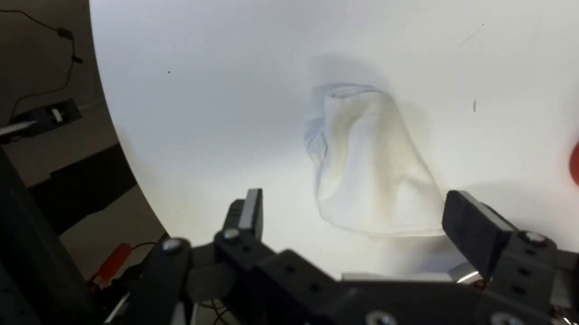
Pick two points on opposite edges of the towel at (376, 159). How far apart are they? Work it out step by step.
Actual size: about 12.5 cm
Opposite edges: (312, 161), (422, 159)
Apparent size = sqrt((422 - 312)^2 + (161 - 159)^2) = 110 px
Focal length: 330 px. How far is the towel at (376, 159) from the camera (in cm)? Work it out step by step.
Depth = focal length * actual size / apparent size = 330 * 12.5 / 110 = 37.5 cm
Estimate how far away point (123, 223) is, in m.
1.293
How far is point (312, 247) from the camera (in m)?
0.415
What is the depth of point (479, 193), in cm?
39.3
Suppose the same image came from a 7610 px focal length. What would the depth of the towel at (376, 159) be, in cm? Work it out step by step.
Depth = focal length * actual size / apparent size = 7610 * 12.5 / 110 = 864.8 cm
